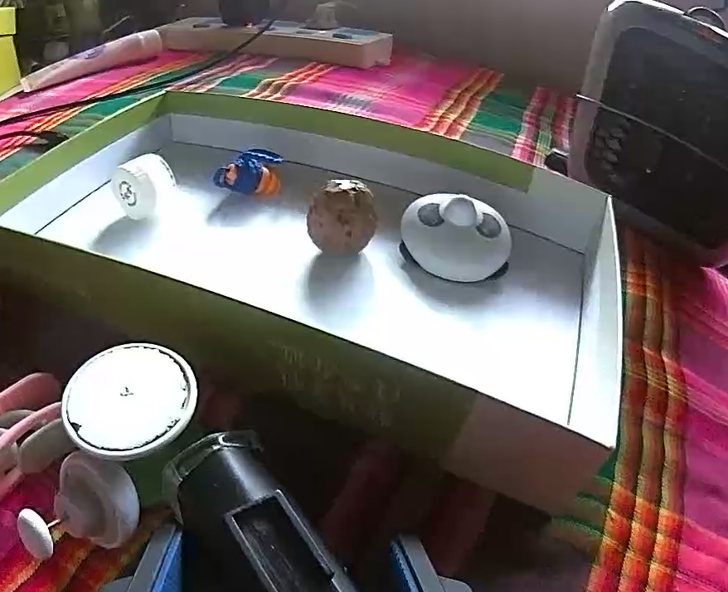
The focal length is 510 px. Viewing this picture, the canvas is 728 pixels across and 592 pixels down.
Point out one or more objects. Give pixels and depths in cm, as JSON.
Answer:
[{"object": "white disc", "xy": [128, 398], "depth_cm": 10.8}, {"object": "black cylinder", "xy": [276, 558], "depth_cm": 9.4}, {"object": "white floor", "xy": [478, 337], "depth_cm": 18.0}]

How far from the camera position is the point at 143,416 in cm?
10.5

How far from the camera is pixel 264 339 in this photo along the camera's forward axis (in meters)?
0.132

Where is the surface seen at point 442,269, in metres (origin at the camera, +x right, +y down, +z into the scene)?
(0.031, -0.011, 0.200)

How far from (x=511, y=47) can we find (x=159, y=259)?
0.500 meters

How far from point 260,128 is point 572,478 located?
22.4 centimetres

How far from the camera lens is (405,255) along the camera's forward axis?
8.27 inches

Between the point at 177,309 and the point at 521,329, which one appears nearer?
the point at 177,309

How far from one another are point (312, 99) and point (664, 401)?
29.9cm

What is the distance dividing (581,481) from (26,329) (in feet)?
0.626

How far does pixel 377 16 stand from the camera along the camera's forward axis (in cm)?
55.9

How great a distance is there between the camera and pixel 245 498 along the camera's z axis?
0.326 ft

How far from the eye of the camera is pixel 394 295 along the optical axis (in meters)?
0.191

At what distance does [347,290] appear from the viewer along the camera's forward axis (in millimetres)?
191

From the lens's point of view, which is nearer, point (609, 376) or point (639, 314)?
point (609, 376)

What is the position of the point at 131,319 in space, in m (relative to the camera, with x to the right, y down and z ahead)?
(-0.074, 0.006, 0.151)

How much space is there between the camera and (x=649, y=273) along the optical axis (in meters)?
0.237

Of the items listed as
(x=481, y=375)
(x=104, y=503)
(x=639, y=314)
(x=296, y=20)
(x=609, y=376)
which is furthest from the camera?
(x=296, y=20)
